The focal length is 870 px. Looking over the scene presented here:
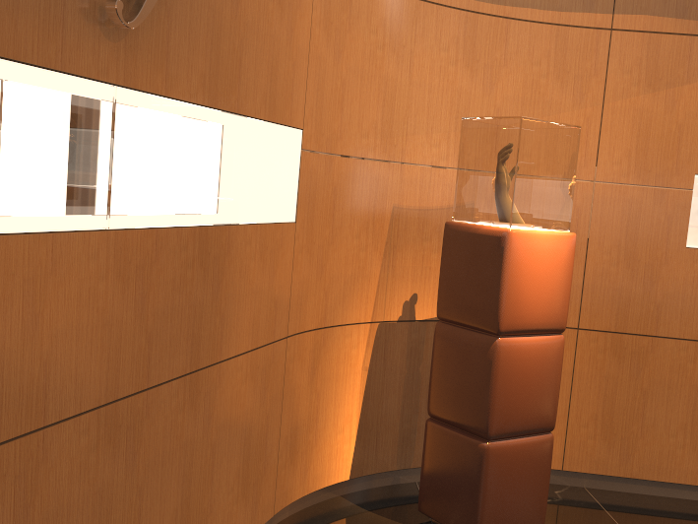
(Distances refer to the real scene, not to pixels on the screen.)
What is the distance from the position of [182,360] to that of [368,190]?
169cm

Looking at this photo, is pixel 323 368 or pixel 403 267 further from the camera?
pixel 403 267

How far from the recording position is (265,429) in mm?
3773

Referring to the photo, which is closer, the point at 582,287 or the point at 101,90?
the point at 101,90

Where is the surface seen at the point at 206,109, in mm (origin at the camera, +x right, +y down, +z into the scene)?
(-481, -513, 2980)

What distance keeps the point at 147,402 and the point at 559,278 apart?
2.11 meters

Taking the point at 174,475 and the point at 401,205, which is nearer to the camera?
the point at 174,475

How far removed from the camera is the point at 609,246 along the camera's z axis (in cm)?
485

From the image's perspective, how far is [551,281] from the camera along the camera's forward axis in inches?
159

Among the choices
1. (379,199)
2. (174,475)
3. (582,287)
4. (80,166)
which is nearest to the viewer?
(80,166)

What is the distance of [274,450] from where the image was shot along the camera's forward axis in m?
3.90

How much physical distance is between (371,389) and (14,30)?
294cm

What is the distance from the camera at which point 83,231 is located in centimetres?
239

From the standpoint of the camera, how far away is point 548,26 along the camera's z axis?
4.76 m

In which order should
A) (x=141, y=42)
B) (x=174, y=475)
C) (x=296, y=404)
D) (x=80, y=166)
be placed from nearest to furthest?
(x=80, y=166)
(x=141, y=42)
(x=174, y=475)
(x=296, y=404)

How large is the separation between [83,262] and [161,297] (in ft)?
1.48

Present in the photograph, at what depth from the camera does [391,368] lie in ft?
15.3

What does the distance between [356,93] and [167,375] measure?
1.89 metres

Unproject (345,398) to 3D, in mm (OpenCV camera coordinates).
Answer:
(-20, 696, 4446)

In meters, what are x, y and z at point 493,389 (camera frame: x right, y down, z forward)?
(0.66, 0.58, 3.93)

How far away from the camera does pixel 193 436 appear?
123 inches

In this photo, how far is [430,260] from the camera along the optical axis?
4706 millimetres

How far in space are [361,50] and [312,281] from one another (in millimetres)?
1137
